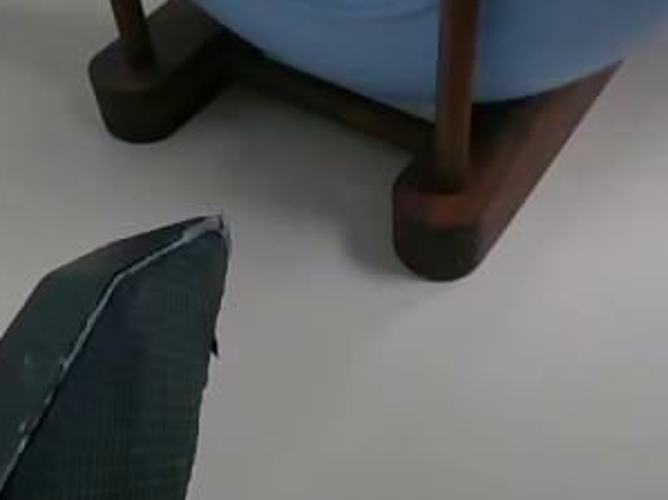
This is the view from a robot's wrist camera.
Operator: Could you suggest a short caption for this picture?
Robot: Gripper beside a wooden rack
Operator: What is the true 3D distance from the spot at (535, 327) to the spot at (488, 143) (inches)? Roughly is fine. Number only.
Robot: 2
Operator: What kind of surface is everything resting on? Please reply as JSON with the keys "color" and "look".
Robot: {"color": "off-white", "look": "plain and smooth"}
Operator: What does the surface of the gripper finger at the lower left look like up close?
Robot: It has a fine, grid-like ribbed texture with a pale, worn line along its edge.
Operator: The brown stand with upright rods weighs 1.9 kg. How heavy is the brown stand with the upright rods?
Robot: 1.9 kg
